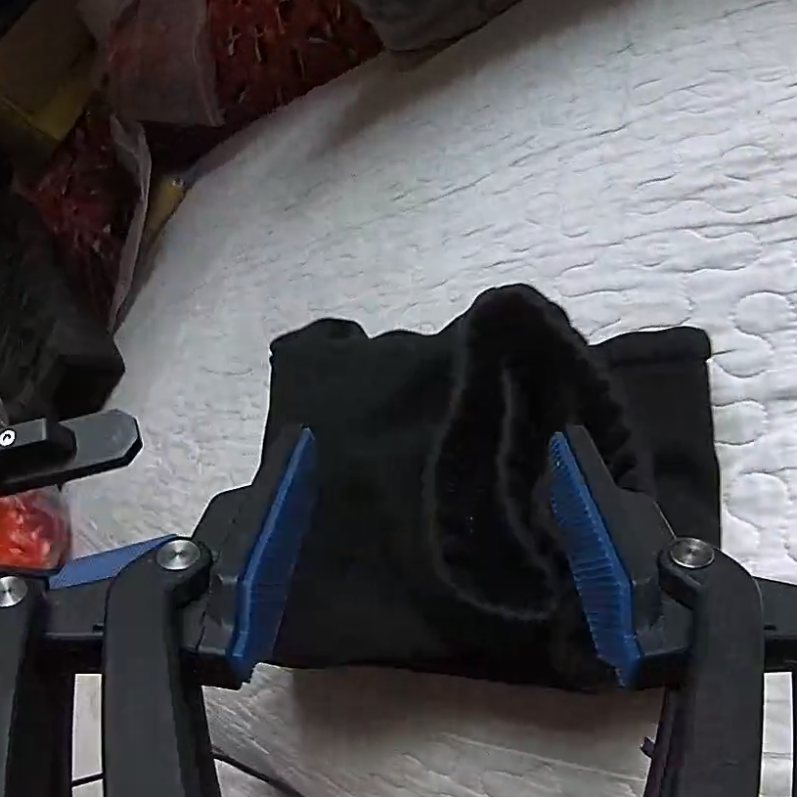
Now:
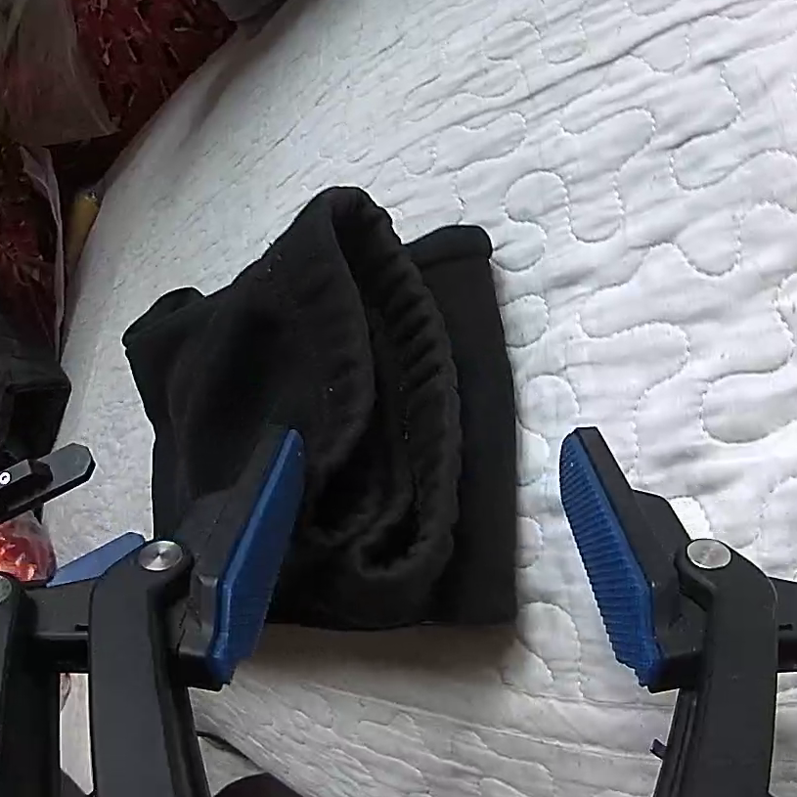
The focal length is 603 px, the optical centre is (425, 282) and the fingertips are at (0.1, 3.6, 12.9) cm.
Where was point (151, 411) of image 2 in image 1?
[271, 432]
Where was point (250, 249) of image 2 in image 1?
[421, 292]
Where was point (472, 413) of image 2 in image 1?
[674, 497]
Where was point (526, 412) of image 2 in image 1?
[737, 502]
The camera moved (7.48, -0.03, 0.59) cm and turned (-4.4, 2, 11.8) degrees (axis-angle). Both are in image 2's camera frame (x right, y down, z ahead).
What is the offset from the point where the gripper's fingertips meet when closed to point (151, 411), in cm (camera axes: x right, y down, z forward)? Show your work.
Same point in image 1: (271, 432)
Lens distortion: too large to triangulate
Estimated depth ≈ 25.6 cm
Right of the camera ≈ -12.8 cm
Down from the camera ≈ 6.0 cm
Offset = (right, down, depth) - fingertips = (-12.8, 6.0, 25.6) - (0.1, 3.6, 12.9) = (-12.9, 2.4, 12.7) cm
Between the fingers? no
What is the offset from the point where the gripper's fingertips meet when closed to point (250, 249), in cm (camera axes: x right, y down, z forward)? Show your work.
Same point in image 1: (421, 292)
Lens distortion: small
With the camera's turn undone = (421, 292) rotated by (4.4, -2, -11.8) degrees = (397, 249)
Parallax in x = 397 - 250 = 147 px
Pixels from centre = 397 - 425 = -28 px
Depth = (focal length · move right - pixels from centre · move ahead) / parallax = (603 · 7.48 - (-28) · 0.59) / 147 = (4510.44 - (-16.52)) / 147 = 4526.96 / 147 = 30.8 cm
Right of the camera ≈ -9.2 cm
Down from the camera ≈ -1.7 cm
Offset = (right, down, depth) - fingertips = (-9.2, -1.7, 30.8) - (0.1, 3.6, 12.9) = (-9.3, -5.3, 17.9) cm
Between the fingers? no
